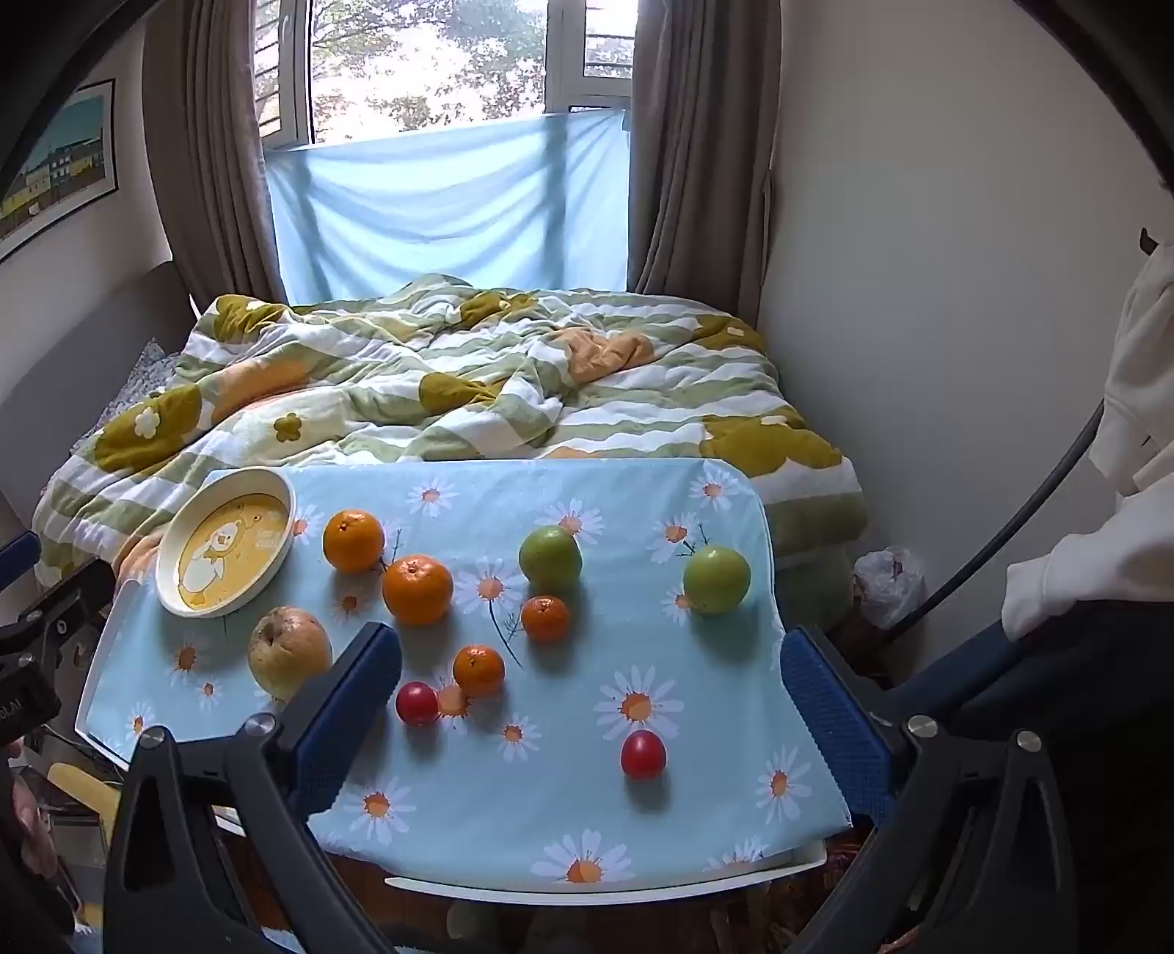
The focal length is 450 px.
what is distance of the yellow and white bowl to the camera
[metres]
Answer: roughly 0.381 m
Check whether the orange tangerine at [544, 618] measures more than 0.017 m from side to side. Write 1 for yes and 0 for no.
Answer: 1
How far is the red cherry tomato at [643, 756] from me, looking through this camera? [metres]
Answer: roughly 0.256 m
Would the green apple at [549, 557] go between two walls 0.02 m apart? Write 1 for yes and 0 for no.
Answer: 0
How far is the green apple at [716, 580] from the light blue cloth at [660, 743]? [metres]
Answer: roughly 0.130 m
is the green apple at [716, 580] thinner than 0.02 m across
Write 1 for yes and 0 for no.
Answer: 0
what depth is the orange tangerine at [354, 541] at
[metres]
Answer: roughly 0.347 m
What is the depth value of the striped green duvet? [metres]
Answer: roughly 0.974 m
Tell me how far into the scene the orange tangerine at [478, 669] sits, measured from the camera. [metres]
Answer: roughly 0.290 m
